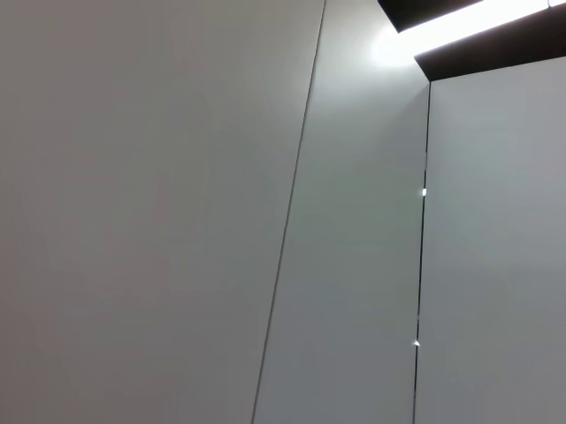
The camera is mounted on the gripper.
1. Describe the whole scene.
The view looks up at plain, smooth grey-white panels separated by thin dark seams that run roughly up and down. A bright light glares at the top right against a dark area, and one seam has small bright spots along it. No loose objects are in view.
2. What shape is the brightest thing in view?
It is a long, straight, narrow strip.
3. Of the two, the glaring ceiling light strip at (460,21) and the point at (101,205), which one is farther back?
the glaring ceiling light strip at (460,21)
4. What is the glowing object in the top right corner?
A light fixture
